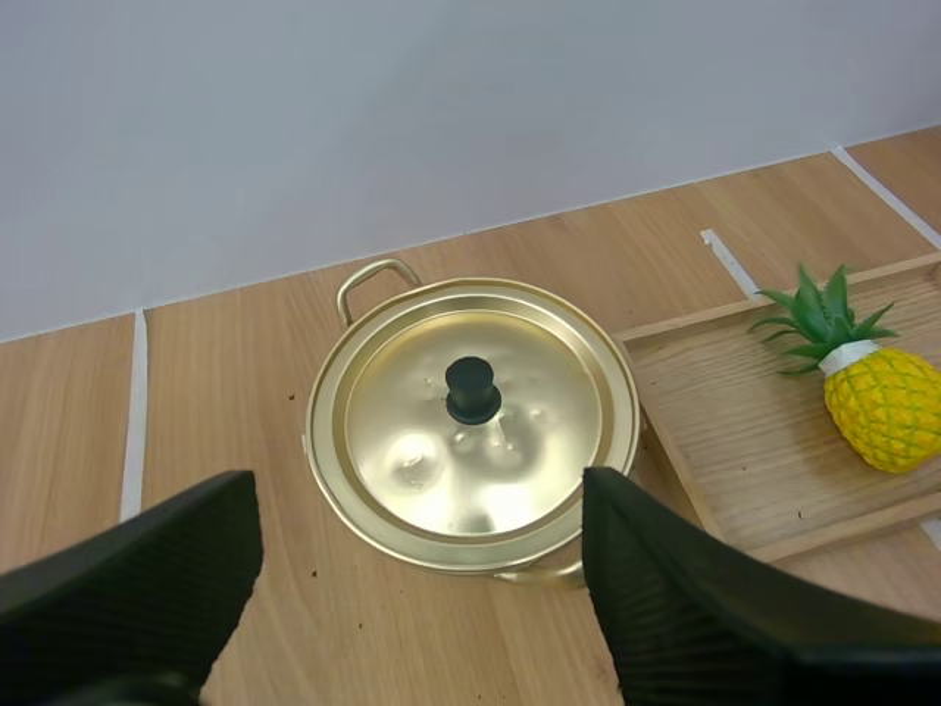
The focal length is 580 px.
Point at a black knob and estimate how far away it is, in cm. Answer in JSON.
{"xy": [471, 389], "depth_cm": 27.3}
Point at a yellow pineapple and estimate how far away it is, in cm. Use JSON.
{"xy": [875, 394], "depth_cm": 30.8}
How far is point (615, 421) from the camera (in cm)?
28.9
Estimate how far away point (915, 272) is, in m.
0.41
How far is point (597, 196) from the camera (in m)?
0.49
